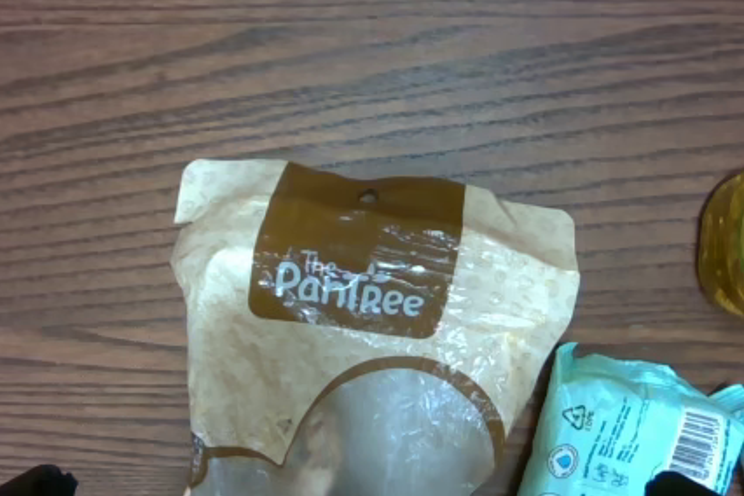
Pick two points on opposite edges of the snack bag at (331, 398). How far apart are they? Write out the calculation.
True size: about 11.9 cm
Endpoints: (190, 381), (512, 420)
Apparent size = sqrt((512 - 190)^2 + (420 - 381)^2) = 324 px
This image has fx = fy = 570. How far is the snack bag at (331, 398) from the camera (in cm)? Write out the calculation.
Distance = focal length * true size / apparent size = 570 * 11.9 / 324 = 20.9 cm
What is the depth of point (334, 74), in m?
0.222
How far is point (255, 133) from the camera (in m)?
0.224
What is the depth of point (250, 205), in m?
0.203
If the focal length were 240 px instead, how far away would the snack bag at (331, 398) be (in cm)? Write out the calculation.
Distance = focal length * true size / apparent size = 240 * 11.9 / 324 = 8.8 cm
